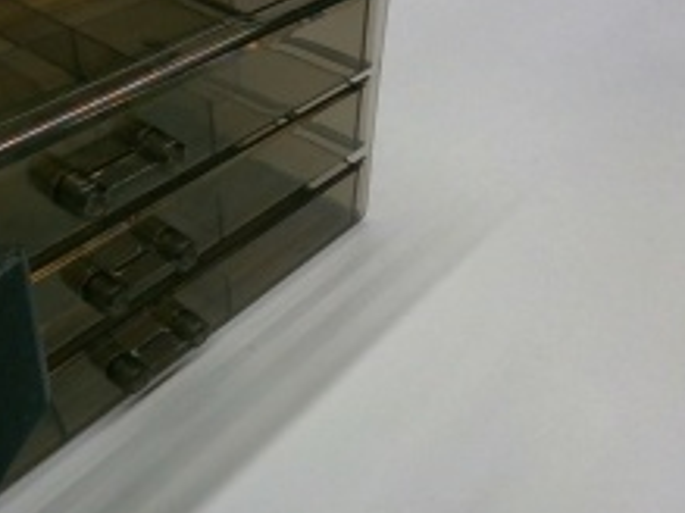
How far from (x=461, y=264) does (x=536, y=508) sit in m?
0.109

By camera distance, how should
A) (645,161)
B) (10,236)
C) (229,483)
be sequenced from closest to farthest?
(10,236), (229,483), (645,161)

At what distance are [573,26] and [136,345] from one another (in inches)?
15.42

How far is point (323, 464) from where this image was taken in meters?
0.207

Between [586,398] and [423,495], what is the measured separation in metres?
0.072

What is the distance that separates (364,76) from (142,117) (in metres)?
0.099

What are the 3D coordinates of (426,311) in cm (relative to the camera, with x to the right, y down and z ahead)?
(3.2, 2.1, 26.0)

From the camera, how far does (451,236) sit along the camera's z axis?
295 millimetres

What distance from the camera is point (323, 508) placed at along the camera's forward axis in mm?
196

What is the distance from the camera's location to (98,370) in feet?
0.656

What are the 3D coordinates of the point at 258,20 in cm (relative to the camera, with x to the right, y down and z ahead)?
(-2.4, -6.7, 19.6)

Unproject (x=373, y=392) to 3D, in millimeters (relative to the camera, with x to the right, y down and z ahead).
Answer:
(10, 46, 229)

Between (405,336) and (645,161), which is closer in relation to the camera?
(405,336)

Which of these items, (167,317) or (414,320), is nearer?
(167,317)

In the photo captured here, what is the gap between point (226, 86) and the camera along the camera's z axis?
194 mm

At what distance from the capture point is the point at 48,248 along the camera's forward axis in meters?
0.167

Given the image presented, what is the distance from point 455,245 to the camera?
291mm

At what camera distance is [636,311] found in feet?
0.881

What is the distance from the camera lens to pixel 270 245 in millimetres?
248

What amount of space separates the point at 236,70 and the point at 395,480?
130 mm

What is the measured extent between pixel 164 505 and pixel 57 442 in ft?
0.126

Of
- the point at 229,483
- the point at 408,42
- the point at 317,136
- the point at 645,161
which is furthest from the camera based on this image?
the point at 408,42
